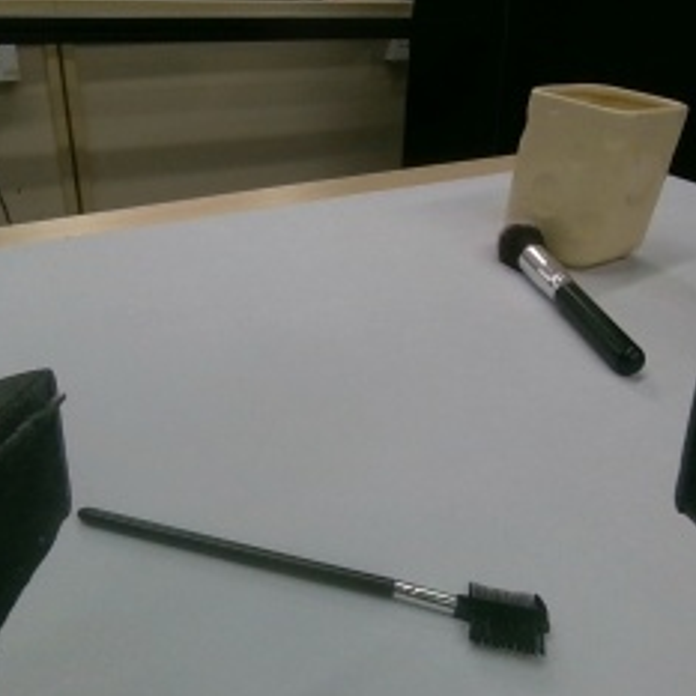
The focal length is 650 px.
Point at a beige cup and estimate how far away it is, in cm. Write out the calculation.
Position in the image: (604, 129)
Endpoints: (519, 159), (658, 191)
Span in pixels = √((658 - 519)² + (191 - 159)²) = 143 px
Actual span ≈ 9.6 cm
Depth = focal length × actual span / span in pixels = 650 × 9.6 / 143 = 43.6 cm
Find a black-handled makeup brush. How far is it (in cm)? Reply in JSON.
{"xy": [521, 246], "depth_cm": 44.2}
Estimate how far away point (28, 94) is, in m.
1.367
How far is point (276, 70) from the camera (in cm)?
163.8
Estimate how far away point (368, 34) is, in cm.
132.0
